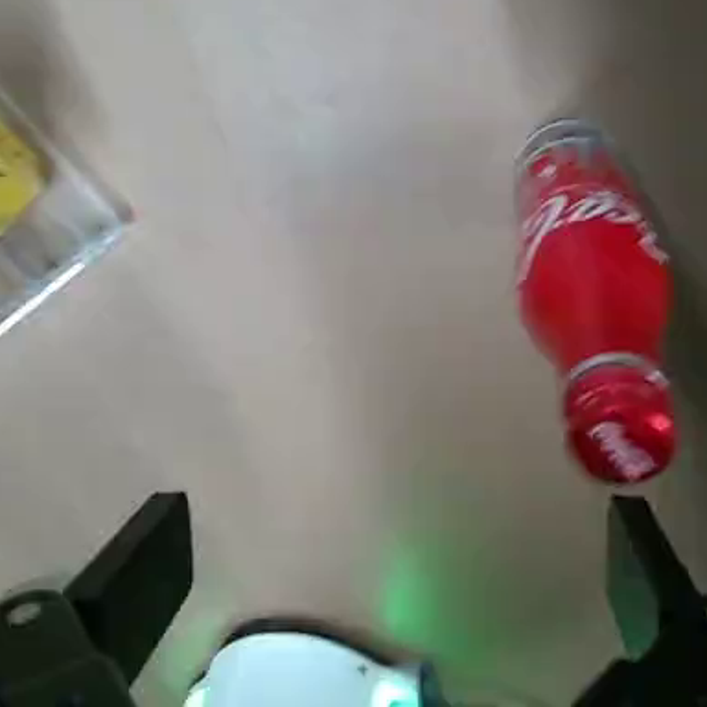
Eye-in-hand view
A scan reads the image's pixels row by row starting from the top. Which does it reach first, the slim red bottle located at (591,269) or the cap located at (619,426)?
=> the slim red bottle
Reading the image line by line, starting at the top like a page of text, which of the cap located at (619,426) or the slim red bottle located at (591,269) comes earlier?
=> the slim red bottle
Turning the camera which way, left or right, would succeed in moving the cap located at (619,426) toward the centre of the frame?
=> right
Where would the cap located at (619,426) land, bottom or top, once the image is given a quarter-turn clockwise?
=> bottom
